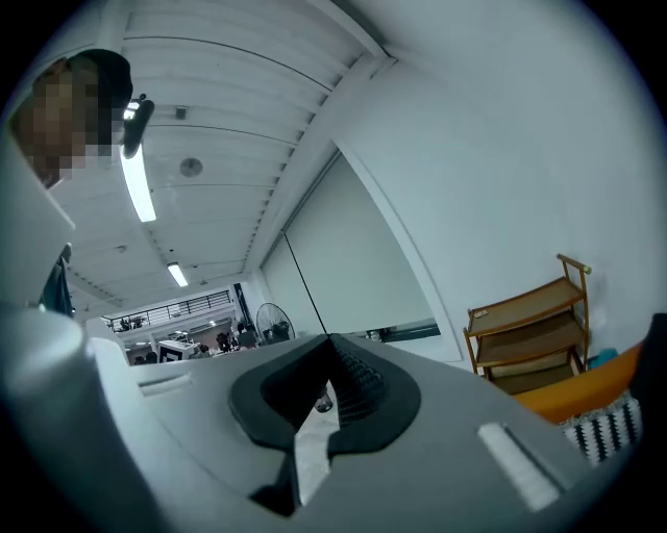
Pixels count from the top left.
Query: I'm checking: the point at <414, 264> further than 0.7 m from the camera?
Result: yes
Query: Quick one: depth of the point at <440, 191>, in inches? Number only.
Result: 33.9
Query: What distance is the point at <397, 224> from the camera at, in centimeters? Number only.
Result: 111.5
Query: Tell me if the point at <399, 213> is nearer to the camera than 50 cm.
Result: no
